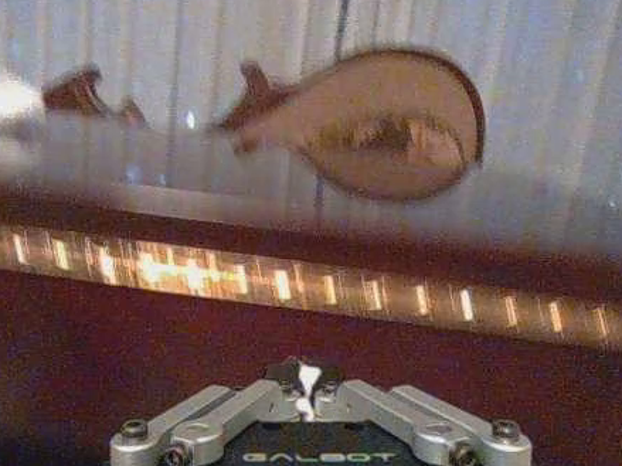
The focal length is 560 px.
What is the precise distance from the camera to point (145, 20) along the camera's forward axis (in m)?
2.378

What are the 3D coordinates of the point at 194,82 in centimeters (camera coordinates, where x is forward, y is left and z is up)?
(244.4, 51.7, 66.8)

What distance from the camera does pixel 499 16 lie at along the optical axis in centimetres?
233.9

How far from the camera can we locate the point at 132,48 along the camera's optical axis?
2412mm

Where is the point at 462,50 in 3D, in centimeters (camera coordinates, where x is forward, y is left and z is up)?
(238.1, -63.2, 76.7)

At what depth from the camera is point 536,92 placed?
2.418 m

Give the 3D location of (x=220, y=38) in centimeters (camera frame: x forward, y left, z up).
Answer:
(238.6, 39.3, 83.9)

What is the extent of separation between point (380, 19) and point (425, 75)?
0.691 meters

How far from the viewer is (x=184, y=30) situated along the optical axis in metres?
2.383

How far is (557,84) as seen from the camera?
2415mm

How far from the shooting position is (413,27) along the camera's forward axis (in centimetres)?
236.5

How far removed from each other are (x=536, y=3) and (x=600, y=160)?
2.394 ft

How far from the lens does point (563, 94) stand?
242.2 centimetres

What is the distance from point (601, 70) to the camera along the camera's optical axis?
2.395m
